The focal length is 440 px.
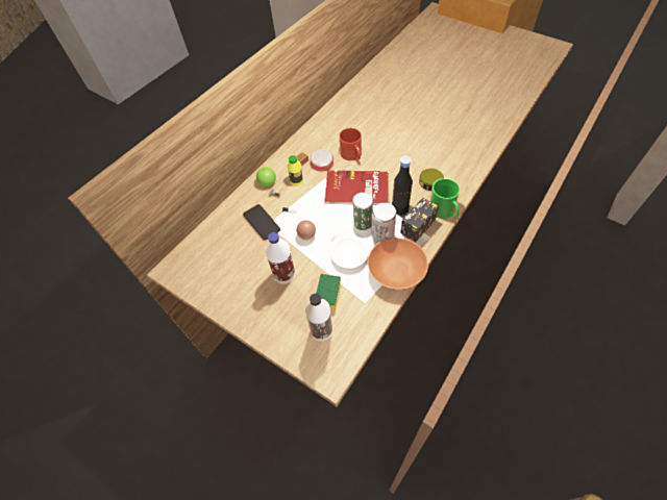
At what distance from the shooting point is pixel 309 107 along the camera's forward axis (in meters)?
1.885

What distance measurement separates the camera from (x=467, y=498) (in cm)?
174.8

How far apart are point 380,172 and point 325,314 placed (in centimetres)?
66.3

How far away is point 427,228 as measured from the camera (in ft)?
4.747

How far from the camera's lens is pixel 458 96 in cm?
182.3

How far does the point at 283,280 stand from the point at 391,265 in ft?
1.108

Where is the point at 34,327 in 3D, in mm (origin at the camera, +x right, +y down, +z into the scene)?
(-1512, 393, 2296)

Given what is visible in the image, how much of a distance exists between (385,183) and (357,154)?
0.485ft

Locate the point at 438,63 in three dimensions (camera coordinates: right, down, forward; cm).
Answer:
(47.4, -84.3, 195.8)

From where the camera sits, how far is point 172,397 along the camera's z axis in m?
2.053

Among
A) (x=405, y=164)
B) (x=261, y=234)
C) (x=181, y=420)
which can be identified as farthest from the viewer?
(x=181, y=420)

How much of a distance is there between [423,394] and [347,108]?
1.302 metres

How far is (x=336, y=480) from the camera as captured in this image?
181.6cm

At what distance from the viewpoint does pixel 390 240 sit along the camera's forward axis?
1380mm

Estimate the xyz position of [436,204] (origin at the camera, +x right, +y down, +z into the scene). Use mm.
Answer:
(340, -150, 1431)

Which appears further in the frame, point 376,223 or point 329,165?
point 329,165

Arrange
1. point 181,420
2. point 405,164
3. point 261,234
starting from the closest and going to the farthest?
point 405,164, point 261,234, point 181,420

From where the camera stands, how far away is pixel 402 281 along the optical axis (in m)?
1.340

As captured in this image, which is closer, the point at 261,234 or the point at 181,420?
the point at 261,234

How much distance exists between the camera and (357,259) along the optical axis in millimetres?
1395

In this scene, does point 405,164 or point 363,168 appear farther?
point 363,168

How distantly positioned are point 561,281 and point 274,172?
5.333 ft

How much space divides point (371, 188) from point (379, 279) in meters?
0.378
